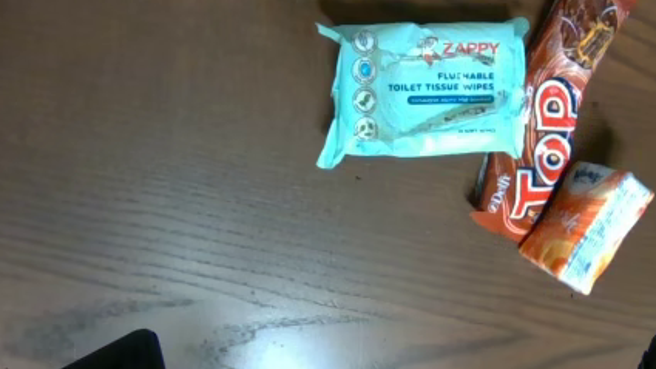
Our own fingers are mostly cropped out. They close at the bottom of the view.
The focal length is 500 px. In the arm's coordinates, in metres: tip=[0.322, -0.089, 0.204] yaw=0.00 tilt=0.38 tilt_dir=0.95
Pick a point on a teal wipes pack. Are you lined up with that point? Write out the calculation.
Teal wipes pack: at (431, 79)
Where the gripper would land: (315, 188)
Gap right in the picture ≈ 0.061 m
Gap up in the picture ≈ 0.063 m
Picture right, in the arm's axes = (cos(yaw), sin(yaw)) = (cos(0.00), sin(0.00)) = (1.000, 0.000)
Picture up, in the arm's axes = (-sin(yaw), cos(yaw)) = (0.000, 1.000)
Move = gap right × picture right + gap up × picture up = 0.061 × (1.000, 0.000) + 0.063 × (0.000, 1.000) = (0.061, 0.063) m
Target = tip + move = (0.322, -0.089) + (0.061, 0.063) = (0.383, -0.026) m
Distance to move = √(0.061² + 0.063²) = 0.088 m
Lined up (within 0.02 m)? 0.088 ≥ 0.02, so no
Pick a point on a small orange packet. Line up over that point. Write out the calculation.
Small orange packet: at (602, 198)
Where the gripper would land: (315, 188)
Gap right in the picture ≈ 0.157 m
Gap up in the picture ≈ -0.001 m
Picture right, in the arm's axes = (cos(yaw), sin(yaw)) = (cos(0.00), sin(0.00)) = (1.000, 0.000)
Picture up, in the arm's axes = (-sin(yaw), cos(yaw)) = (0.000, 1.000)
Move = gap right × picture right + gap up × picture up = 0.157 × (1.000, 0.000) + (-0.001) × (0.000, 1.000) = (0.157, -0.001) m
Target = tip + move = (0.322, -0.089) + (0.157, -0.001) = (0.479, -0.090) m
Distance to move = √(0.157² + (-0.001)²) = 0.157 m
Already lined up (within 0.02 m)? 0.157 ≥ 0.02, so no
